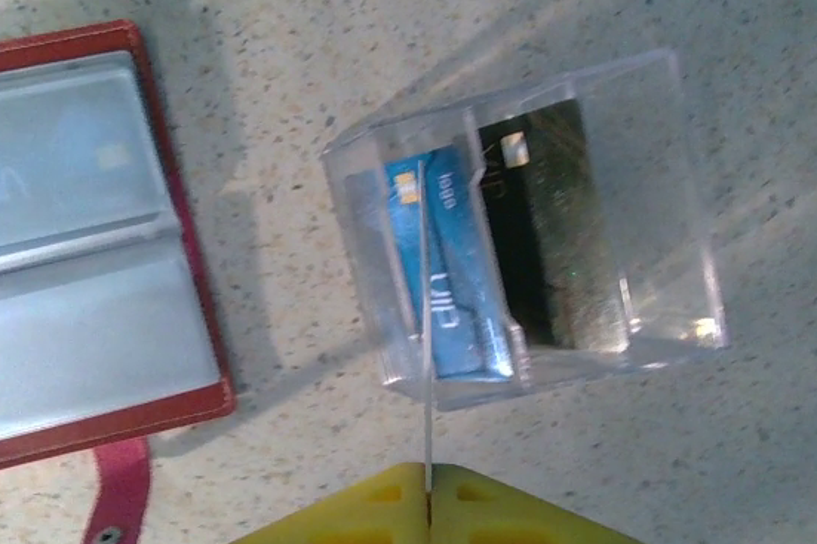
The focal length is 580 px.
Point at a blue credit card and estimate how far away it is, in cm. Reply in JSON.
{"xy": [470, 346], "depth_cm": 21.1}
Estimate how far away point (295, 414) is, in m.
0.246
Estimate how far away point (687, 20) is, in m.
0.245
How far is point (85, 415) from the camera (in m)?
0.228
